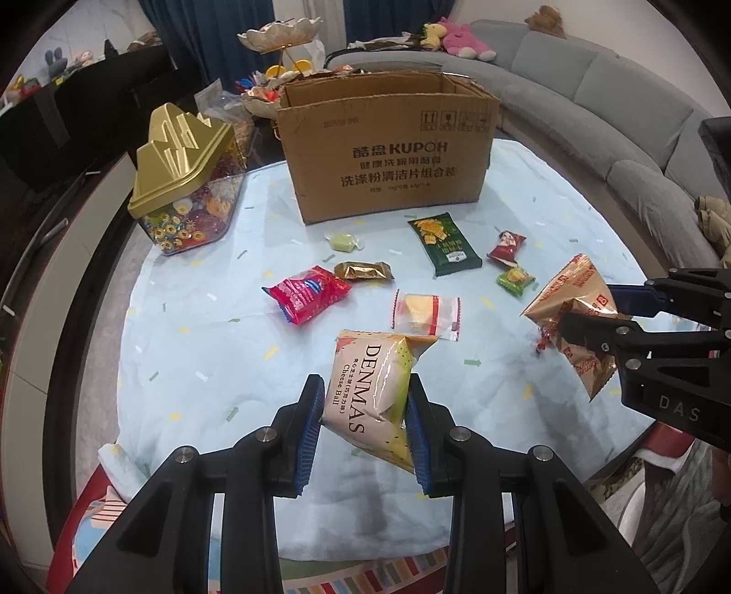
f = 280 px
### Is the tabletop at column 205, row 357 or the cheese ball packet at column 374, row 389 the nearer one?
the cheese ball packet

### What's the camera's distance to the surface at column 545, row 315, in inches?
5.4 inches

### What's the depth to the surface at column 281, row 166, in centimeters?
42.0 centimeters

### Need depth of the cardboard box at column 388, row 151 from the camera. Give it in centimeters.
25.4 centimeters

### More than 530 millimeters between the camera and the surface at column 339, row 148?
no

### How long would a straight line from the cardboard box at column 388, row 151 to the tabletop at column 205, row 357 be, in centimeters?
27.2 centimeters

